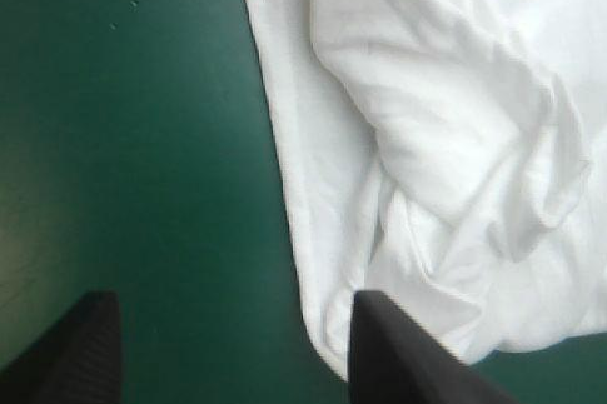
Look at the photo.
Q: Give the pixel coordinates of the T-shirt.
A: 438,115
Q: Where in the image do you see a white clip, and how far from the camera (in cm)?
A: No white clip in view, so I can't say.
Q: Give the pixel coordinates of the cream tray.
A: I'd need a view that shows the cream tray, and this one doesn't.
